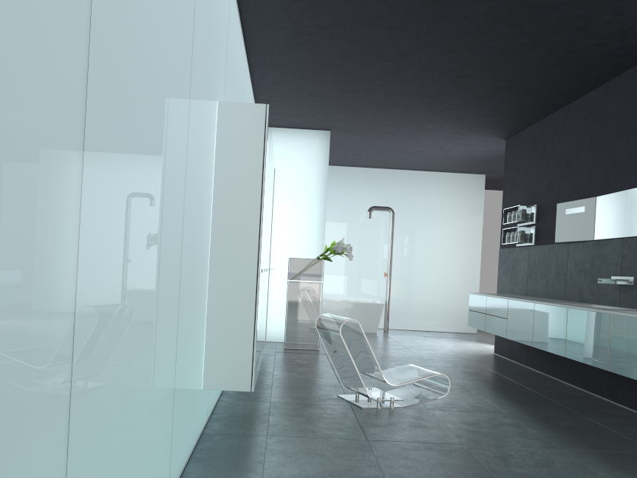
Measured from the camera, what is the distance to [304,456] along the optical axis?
4571 millimetres

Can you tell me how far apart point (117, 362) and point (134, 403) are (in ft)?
1.29

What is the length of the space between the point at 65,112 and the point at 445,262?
565 inches

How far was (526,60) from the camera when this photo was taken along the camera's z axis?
7507 mm

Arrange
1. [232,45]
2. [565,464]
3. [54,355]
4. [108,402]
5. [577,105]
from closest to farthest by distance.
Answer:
[54,355], [108,402], [565,464], [232,45], [577,105]

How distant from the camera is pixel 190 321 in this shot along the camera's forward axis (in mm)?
4130

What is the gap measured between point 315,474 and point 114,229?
8.53 ft

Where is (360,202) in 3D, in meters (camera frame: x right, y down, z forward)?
(1.00, -0.86, 15.48)

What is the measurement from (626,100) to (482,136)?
13.0ft

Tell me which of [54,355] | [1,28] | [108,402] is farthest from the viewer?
[108,402]

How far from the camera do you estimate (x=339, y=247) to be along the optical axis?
34.5ft

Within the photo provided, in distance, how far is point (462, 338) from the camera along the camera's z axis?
14088 millimetres

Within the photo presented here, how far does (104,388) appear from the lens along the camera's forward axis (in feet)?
7.07

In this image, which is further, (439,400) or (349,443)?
(439,400)

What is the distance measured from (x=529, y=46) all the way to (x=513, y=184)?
177 inches

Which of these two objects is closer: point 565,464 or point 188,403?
point 188,403

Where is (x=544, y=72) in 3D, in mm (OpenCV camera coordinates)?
(2660, -1956, 7892)

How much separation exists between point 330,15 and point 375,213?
9259 mm

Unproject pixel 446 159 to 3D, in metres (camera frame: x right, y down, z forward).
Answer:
(2.71, -1.67, 14.04)

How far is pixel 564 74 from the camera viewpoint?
26.0 ft

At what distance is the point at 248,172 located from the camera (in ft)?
16.6

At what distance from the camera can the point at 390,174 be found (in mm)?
15547

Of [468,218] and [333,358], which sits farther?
[468,218]
